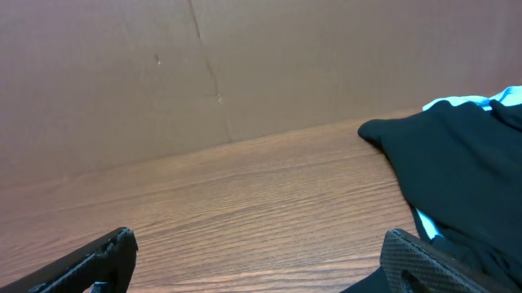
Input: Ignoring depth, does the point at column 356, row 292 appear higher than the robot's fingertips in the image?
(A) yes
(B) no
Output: B
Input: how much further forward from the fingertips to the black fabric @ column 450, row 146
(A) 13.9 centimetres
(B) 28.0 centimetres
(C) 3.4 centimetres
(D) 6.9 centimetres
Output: B
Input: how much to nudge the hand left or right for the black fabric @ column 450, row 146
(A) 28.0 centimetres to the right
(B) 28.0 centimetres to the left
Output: A
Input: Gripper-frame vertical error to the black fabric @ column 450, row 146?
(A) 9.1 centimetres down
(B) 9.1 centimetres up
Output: A
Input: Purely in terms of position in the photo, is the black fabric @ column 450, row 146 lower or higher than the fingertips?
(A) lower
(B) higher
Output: B
